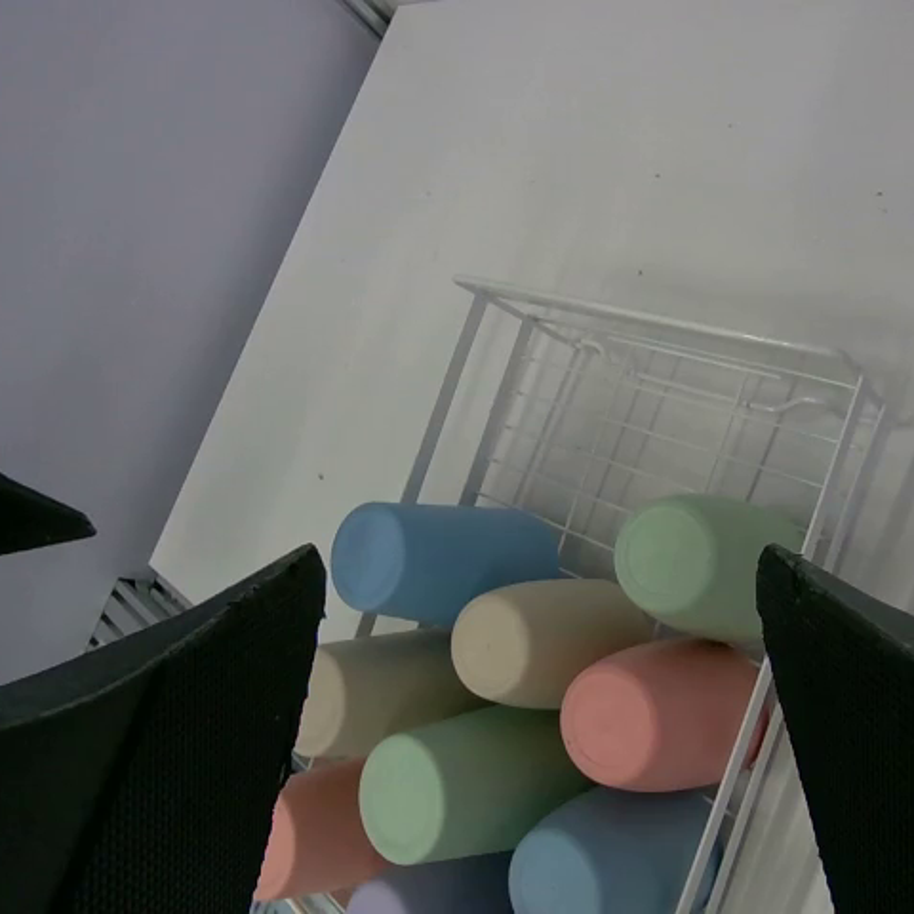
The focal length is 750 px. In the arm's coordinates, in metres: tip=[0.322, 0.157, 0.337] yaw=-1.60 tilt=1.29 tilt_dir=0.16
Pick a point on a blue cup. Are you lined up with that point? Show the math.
Blue cup: at (412, 562)
Spot straight below the gripper: (863, 673)
Gap right in the picture ≈ -0.193 m
Gap up in the picture ≈ 0.058 m
Picture right, in the arm's axes = (cos(yaw), sin(yaw)) = (cos(-1.60), sin(-1.60)) = (-0.029, -1.000)
Picture up, in the arm's axes = (-sin(yaw), cos(yaw)) = (1.000, -0.029)
Move = gap right × picture right + gap up × picture up = -0.193 × (-0.029, -1.000) + 0.058 × (1.000, -0.029) = (0.064, 0.191) m
Target = tip + move = (0.322, 0.157) + (0.064, 0.191) = (0.386, 0.348) m
Length of the move = √(0.064² + 0.191²) = 0.201 m
Lined up (within 0.02 m)? 0.201 ≥ 0.02, so no
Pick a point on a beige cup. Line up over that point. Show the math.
Beige cup: at (532, 636)
Spot straight below the gripper: (863, 673)
Gap right in the picture ≈ -0.130 m
Gap up in the picture ≈ 0.016 m
Picture right, in the arm's axes = (cos(yaw), sin(yaw)) = (cos(-1.60), sin(-1.60)) = (-0.029, -1.000)
Picture up, in the arm's axes = (-sin(yaw), cos(yaw)) = (1.000, -0.029)
Move = gap right × picture right + gap up × picture up = -0.130 × (-0.029, -1.000) + 0.016 × (1.000, -0.029) = (0.020, 0.130) m
Target = tip + move = (0.322, 0.157) + (0.020, 0.130) = (0.342, 0.287) m
Length of the move = √(0.020² + 0.130²) = 0.132 m
Lined up already (within 0.02 m)? 0.132 ≥ 0.02, so no
